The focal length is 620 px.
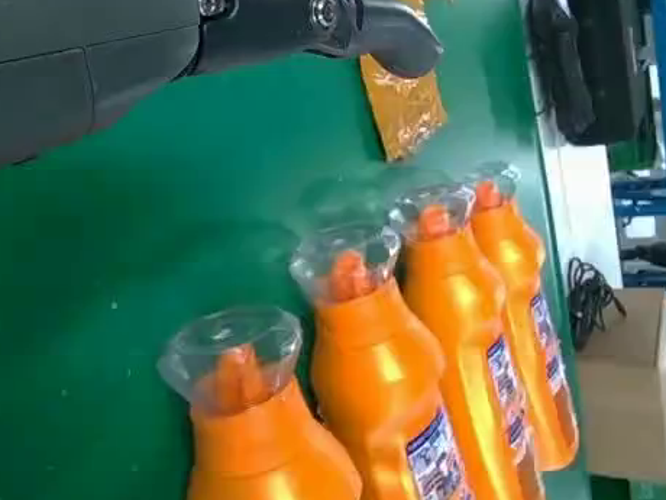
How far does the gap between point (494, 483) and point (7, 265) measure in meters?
0.37

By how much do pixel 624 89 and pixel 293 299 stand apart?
74.1 cm

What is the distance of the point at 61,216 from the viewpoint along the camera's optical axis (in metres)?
0.23

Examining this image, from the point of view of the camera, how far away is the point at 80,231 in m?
0.24

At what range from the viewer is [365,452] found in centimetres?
33.6

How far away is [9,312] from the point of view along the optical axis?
21.4cm

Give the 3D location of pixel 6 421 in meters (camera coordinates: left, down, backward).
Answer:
(0.115, 0.060, -0.213)

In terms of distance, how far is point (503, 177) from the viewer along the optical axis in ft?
1.73

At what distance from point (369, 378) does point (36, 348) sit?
17.0 centimetres

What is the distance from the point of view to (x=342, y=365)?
0.34 m

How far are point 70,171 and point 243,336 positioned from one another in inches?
3.77

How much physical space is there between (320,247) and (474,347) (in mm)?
155

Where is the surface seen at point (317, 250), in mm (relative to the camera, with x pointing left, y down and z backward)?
(9, 0, -332)

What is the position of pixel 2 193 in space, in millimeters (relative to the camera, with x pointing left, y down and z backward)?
(118, -20, -212)

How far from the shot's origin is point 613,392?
0.89 metres

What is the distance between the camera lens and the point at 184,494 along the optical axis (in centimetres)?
28.3

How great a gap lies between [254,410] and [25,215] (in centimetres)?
11.6

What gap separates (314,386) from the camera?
0.35 m
